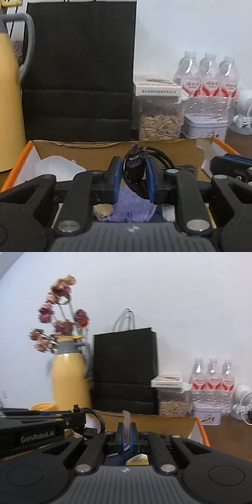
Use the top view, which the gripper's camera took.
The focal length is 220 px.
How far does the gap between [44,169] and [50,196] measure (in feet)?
0.570

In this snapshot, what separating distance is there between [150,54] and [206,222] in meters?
0.556

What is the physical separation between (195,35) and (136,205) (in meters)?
0.504

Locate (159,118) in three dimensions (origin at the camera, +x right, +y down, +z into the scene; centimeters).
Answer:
(7.5, -1.6, 49.2)

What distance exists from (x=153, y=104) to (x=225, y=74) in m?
0.263

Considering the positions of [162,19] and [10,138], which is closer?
[10,138]

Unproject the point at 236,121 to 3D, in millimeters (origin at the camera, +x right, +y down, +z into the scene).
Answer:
(340, -9, 621)

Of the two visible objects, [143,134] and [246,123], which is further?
[246,123]

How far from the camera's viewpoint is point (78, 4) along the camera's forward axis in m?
0.417

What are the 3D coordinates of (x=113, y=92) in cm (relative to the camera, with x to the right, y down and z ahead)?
(-2.7, -7.4, 47.5)

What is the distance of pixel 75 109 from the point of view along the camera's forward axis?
0.482 m

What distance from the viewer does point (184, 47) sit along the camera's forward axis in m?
0.570

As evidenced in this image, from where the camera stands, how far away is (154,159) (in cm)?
12.8

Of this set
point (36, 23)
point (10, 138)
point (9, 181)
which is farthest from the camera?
point (36, 23)

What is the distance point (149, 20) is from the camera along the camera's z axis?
53.8cm

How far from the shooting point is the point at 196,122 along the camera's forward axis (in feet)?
1.654

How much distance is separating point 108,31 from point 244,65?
17.48 inches

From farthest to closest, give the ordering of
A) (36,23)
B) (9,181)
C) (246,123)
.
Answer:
(246,123) > (36,23) > (9,181)

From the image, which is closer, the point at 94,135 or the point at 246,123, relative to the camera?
the point at 94,135

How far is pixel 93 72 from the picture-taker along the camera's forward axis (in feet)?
1.518

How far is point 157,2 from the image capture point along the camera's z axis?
522mm

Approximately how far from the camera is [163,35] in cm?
55.5

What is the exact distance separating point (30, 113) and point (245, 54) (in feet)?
2.083
